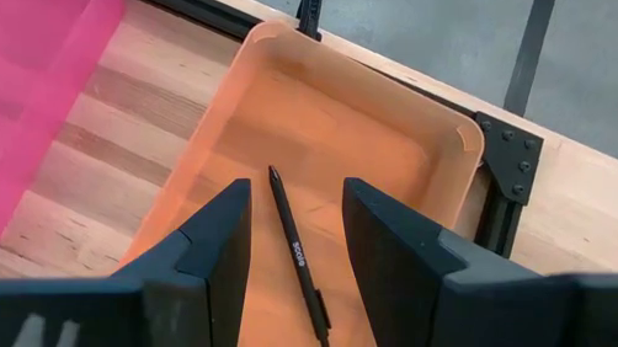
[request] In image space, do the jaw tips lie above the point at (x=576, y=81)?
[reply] Nope.
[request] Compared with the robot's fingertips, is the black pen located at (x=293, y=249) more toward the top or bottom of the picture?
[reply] Bottom.
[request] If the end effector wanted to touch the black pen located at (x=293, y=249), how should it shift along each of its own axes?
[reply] 0.5 in to the right; 5.7 in down; 6.6 in forward.
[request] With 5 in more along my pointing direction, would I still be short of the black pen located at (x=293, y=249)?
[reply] Yep.
